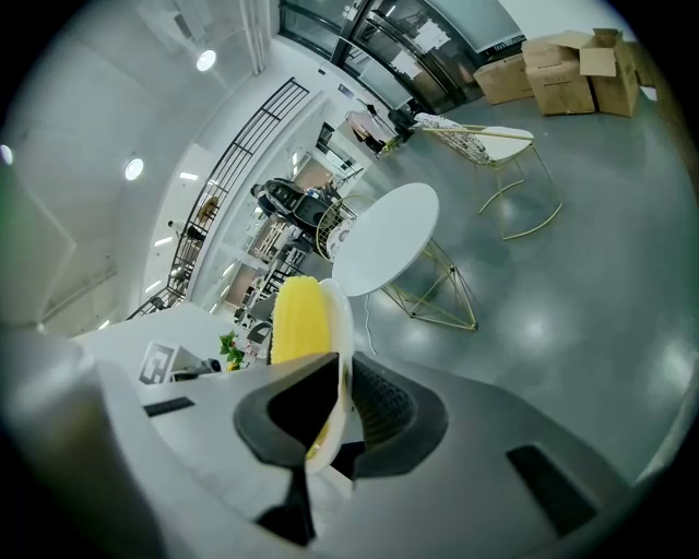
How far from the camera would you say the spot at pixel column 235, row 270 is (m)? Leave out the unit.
4.67

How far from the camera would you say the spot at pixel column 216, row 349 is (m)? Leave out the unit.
2.42

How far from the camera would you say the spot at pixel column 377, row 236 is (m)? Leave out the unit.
0.58

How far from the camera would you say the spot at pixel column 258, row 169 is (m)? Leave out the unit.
3.83

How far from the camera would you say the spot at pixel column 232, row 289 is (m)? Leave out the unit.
4.84

